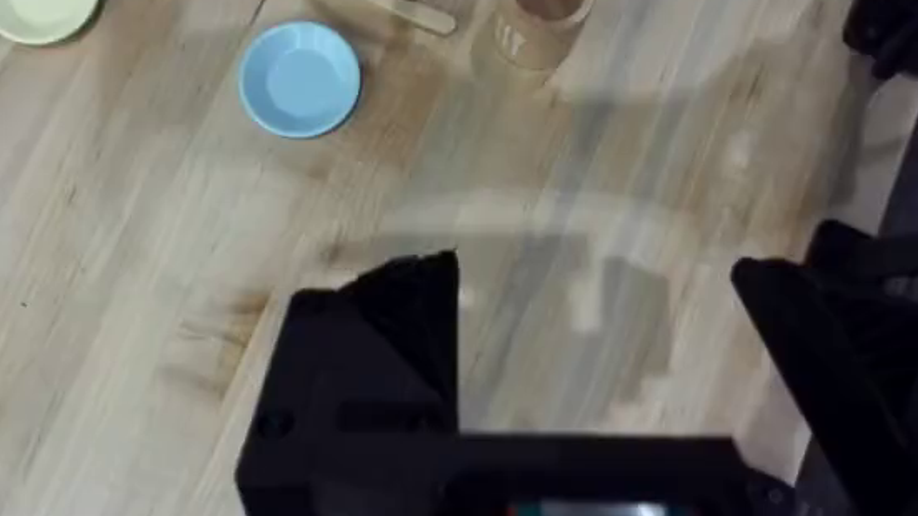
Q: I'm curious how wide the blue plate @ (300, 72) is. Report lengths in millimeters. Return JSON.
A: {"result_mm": 77}
